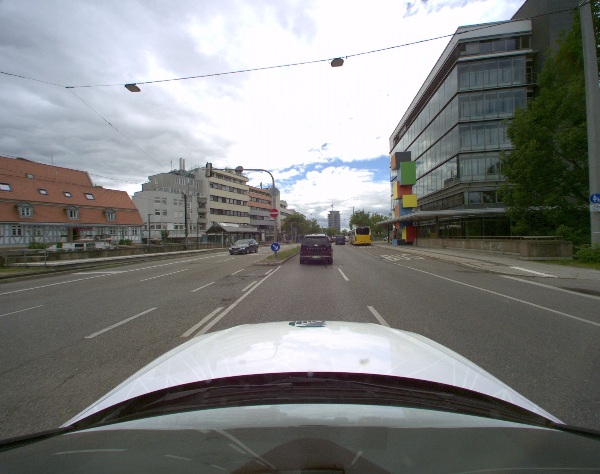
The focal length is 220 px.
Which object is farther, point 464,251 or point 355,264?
point 464,251

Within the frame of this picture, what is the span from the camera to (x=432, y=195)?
3186cm

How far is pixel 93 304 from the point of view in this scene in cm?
549

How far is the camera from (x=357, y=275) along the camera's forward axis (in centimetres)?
896

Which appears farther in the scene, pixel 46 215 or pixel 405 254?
pixel 46 215

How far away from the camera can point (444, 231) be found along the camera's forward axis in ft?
99.6

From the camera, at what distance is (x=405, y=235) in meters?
29.5

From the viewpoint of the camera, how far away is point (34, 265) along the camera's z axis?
14.2 m

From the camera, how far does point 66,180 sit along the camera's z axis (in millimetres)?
45808

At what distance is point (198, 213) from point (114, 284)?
60519 mm

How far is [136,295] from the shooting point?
20.7 ft

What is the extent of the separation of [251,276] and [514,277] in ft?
31.0

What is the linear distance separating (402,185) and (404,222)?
4.83 meters

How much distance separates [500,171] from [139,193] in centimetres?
6505

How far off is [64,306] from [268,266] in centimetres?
763

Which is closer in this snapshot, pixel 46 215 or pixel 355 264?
pixel 355 264

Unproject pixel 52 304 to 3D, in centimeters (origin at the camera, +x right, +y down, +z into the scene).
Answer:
(-626, 170, 558)

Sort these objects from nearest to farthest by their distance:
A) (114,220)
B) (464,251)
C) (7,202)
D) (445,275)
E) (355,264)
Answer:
(445,275), (355,264), (464,251), (7,202), (114,220)

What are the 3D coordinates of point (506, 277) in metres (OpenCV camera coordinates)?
(7.18, 1.46, 7.97)

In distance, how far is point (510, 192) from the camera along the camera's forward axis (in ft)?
50.6

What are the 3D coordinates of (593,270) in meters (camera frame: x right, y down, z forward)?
(10.62, 1.26, 8.23)

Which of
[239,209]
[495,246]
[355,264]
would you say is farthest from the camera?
[239,209]

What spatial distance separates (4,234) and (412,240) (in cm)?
5154
